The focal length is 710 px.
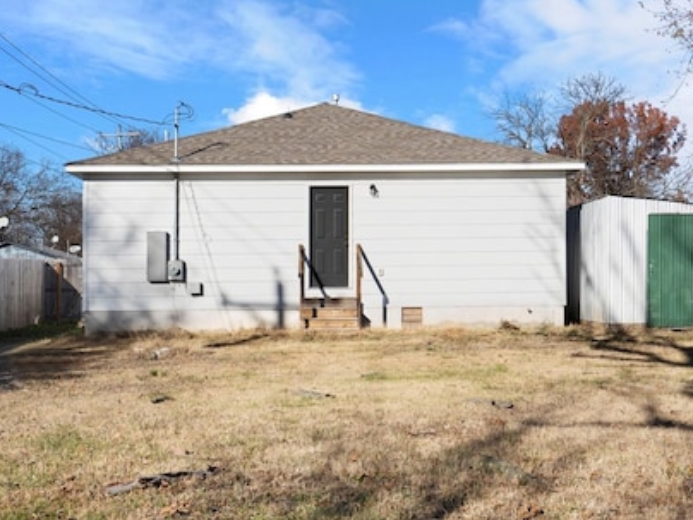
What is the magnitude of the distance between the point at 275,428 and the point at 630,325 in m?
9.12

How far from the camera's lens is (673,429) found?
5118 millimetres

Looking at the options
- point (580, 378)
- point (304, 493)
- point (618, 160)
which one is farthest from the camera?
point (618, 160)

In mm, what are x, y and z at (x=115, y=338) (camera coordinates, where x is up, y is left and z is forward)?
(-1392, 4048, 12547)

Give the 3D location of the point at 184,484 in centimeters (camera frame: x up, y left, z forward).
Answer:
(-123, 89, 386)

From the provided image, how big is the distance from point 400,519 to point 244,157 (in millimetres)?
10374

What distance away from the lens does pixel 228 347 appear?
11.0 meters

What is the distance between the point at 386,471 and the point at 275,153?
381 inches

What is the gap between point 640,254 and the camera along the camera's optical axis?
41.0ft

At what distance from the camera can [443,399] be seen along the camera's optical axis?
6.42 meters

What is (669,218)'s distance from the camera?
12481mm

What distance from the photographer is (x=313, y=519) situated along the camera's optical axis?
11.0 ft

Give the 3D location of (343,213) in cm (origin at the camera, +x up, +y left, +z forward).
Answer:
(83, 4, 1300)

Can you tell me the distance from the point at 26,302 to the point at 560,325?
489 inches

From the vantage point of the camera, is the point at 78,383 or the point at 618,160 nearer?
the point at 78,383

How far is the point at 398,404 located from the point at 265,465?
2180 millimetres

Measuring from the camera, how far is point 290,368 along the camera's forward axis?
8.69m

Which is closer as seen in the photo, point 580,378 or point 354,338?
point 580,378

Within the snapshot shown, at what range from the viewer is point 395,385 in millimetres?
7233

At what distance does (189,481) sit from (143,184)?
9.80 metres

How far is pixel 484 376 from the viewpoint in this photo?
7713 mm

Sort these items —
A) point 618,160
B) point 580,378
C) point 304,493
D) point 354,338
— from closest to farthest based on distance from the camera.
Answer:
1. point 304,493
2. point 580,378
3. point 354,338
4. point 618,160

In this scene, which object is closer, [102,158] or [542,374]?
[542,374]
